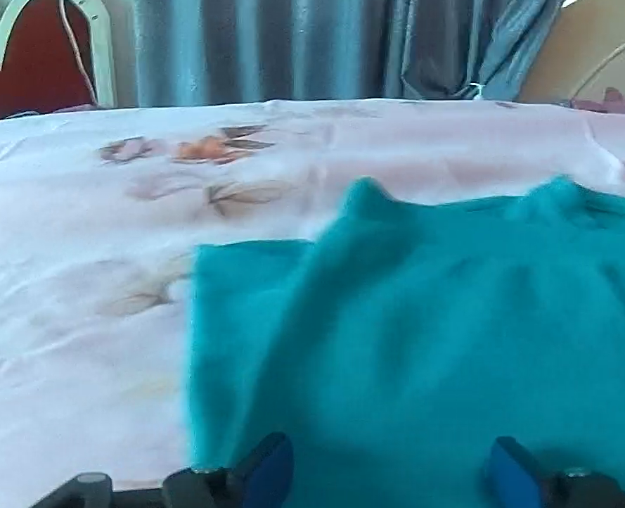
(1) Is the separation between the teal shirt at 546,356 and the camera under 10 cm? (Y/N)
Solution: N
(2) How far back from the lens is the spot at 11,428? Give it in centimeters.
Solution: 16.3 cm
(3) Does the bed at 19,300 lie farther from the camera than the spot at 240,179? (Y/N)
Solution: N
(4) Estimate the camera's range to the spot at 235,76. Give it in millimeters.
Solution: 1443 mm
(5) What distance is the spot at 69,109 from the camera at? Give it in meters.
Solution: 1.432 m
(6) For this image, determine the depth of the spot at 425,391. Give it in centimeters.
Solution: 17.1 cm
